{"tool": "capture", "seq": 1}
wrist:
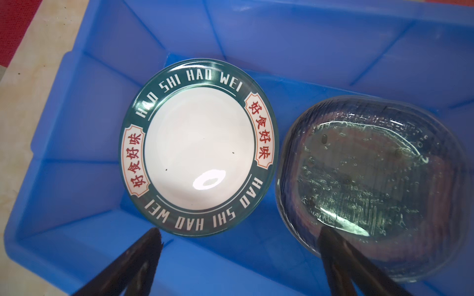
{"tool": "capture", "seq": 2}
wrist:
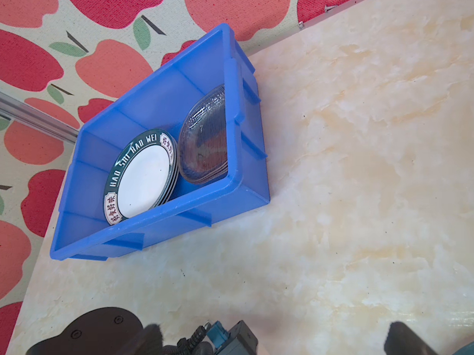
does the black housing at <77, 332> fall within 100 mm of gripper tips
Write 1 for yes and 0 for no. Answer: 0
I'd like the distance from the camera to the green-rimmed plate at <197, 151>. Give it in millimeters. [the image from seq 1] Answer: Measured from the camera, the green-rimmed plate at <197, 151> is 194 mm away.
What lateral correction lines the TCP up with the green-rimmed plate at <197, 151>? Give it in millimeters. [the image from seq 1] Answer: Centering the tool tip on the green-rimmed plate at <197, 151> calls for a sideways translation of 47 mm left.
